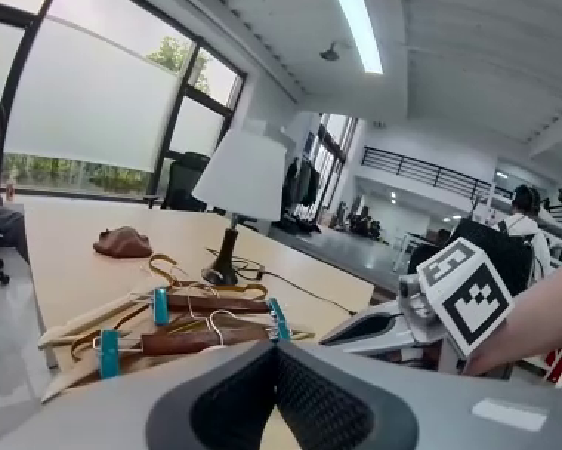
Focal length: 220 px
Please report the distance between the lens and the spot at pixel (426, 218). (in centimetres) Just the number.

400.7

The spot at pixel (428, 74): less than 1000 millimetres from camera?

Nope

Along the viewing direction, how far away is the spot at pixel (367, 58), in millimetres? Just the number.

1820

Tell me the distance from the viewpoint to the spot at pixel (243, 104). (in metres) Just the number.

3.049

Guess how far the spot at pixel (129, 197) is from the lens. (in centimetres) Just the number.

234.3

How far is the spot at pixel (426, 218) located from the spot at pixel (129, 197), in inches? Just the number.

196.1

